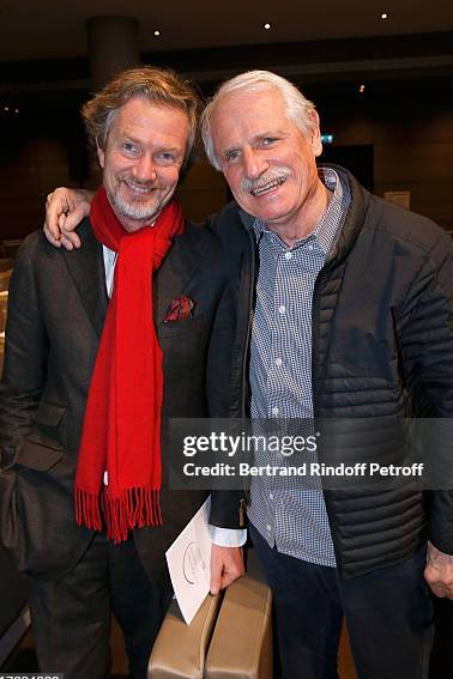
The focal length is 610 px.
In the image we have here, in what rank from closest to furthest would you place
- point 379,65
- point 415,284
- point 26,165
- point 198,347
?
point 415,284 < point 198,347 < point 379,65 < point 26,165

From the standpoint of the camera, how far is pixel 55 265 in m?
1.26

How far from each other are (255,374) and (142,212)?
0.41 m

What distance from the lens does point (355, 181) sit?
1.19m

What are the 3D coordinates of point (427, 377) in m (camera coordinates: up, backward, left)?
(-0.07, -1.13, -0.37)

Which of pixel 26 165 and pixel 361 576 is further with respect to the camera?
pixel 26 165

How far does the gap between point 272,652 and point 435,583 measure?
37 cm

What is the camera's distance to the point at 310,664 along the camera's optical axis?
4.47ft

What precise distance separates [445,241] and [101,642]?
3.73 ft

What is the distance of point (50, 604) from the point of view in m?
1.31

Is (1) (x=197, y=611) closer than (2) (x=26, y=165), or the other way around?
(1) (x=197, y=611)

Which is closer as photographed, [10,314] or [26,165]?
[10,314]

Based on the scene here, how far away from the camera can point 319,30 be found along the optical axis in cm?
816

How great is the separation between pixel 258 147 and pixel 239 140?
4 cm

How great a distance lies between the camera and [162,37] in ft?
26.3

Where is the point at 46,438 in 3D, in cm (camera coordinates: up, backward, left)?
(-21, -129, 38)

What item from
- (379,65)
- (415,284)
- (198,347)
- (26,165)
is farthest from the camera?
(26,165)

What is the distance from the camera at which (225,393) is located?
4.19 feet

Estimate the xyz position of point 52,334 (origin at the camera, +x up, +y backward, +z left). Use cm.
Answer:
(1, -126, 36)

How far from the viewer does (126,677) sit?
71.9 inches

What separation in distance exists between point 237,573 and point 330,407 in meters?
0.43

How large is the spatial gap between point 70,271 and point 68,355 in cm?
17

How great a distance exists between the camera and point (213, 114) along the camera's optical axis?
4.01ft
